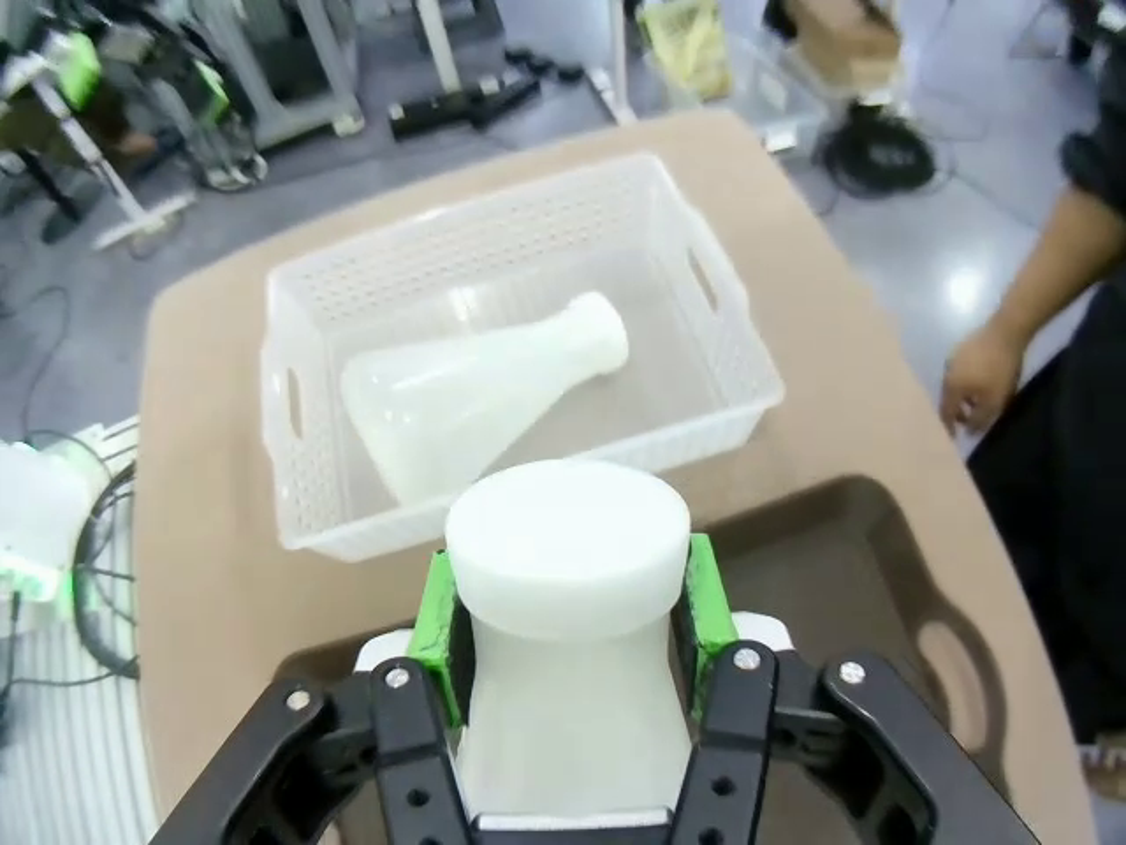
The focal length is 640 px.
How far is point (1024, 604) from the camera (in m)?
0.30
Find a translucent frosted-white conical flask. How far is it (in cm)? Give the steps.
Position in the image: (477, 414)
Edge pixels: (361, 441), (612, 373)
Span in pixels = √((612 - 361)² + (441 - 373)²) = 260 px
True span ≈ 18.6 cm
Distance from the camera = focal length × true span / span in pixels = 640 × 18.6 / 260 = 45.8 cm
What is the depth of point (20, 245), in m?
2.48
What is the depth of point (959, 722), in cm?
28.4
